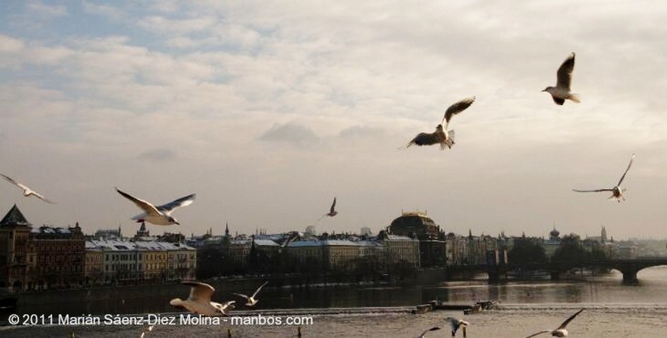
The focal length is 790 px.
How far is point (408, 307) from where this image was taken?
5878 centimetres

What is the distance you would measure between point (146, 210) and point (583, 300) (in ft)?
193

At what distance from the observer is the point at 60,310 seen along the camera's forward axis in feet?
196

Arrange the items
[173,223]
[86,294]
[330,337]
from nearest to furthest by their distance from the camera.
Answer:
1. [173,223]
2. [330,337]
3. [86,294]

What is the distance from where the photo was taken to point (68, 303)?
215 ft

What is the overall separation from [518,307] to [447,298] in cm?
1758

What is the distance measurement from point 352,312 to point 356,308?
12.6ft

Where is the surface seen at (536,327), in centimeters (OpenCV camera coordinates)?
(1100, 858, 4259)

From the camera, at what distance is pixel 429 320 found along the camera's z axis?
48406mm

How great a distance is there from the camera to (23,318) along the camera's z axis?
51.7 m

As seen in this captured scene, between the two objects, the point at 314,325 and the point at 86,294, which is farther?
the point at 86,294

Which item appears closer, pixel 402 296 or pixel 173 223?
pixel 173 223

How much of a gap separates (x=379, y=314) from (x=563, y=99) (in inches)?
1643

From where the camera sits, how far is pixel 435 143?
1269cm

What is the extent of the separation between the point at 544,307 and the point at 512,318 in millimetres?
7439

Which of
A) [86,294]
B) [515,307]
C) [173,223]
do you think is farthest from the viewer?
[86,294]

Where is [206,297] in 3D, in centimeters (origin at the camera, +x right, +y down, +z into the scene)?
(-214, 216, 1320)

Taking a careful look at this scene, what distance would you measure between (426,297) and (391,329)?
102 feet

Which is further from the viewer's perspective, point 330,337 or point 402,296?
point 402,296

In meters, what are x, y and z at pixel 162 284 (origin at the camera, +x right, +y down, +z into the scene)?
(-17.08, 11.58, 78.50)

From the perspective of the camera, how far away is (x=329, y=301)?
6969cm

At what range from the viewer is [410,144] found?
12844 millimetres

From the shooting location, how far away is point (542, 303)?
201ft
